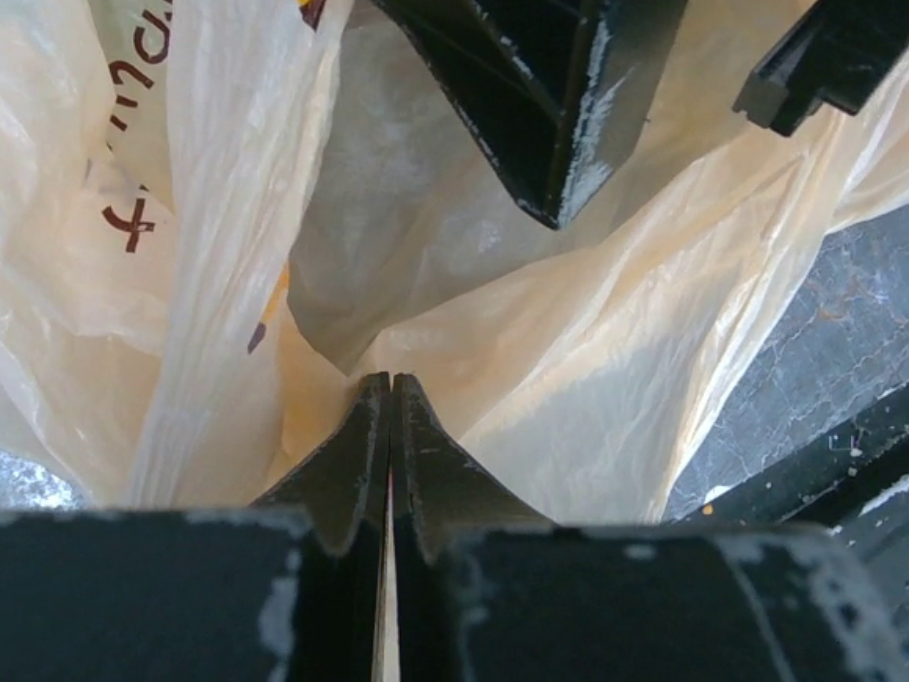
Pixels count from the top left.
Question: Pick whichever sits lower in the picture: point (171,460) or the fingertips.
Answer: In the picture, point (171,460) appears lower than the fingertips.

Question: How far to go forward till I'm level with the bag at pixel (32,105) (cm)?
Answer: 4.3 centimetres ahead.

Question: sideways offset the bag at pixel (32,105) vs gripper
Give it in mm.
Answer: About 75 millimetres to the left.

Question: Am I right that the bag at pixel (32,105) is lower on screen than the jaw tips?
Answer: No.

